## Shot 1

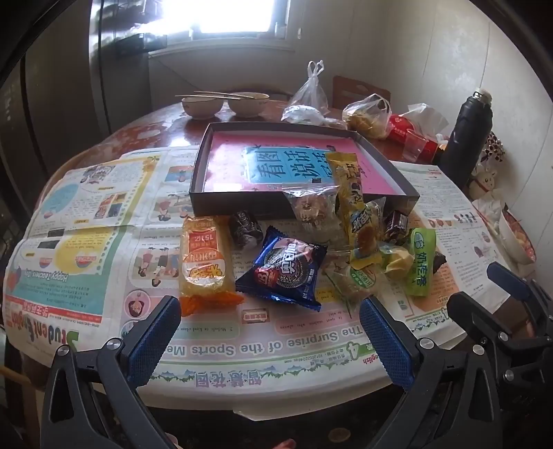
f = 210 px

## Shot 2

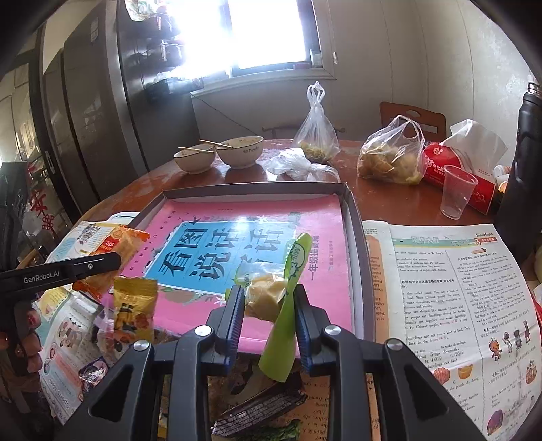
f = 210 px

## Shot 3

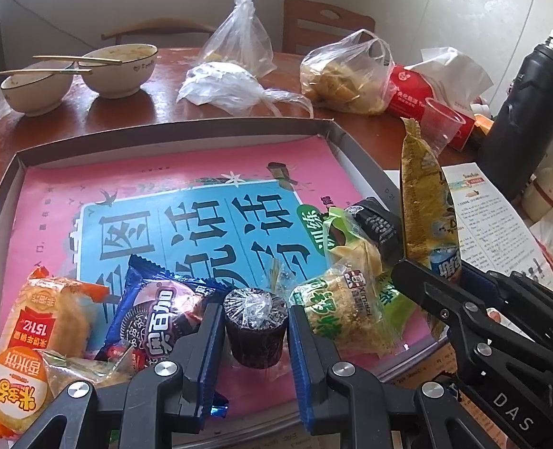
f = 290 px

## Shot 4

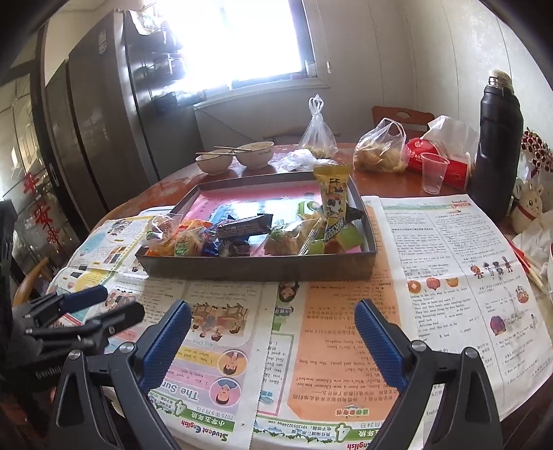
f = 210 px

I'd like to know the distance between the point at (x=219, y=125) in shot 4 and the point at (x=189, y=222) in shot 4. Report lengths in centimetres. 126.6
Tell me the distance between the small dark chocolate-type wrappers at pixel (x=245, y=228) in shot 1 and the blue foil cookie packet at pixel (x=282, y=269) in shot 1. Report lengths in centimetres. 5.4
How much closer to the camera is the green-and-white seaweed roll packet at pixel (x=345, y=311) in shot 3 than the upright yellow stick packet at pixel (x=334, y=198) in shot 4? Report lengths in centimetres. 7.1
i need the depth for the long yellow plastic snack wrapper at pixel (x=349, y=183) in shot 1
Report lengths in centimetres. 18.3
